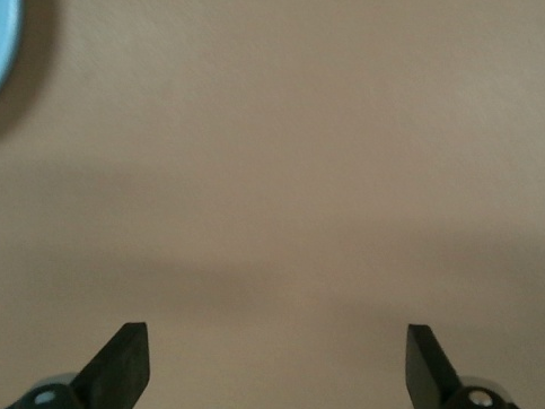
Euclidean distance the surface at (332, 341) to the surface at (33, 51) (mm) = 274
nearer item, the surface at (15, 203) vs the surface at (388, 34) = surface at (388, 34)
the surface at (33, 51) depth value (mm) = 288
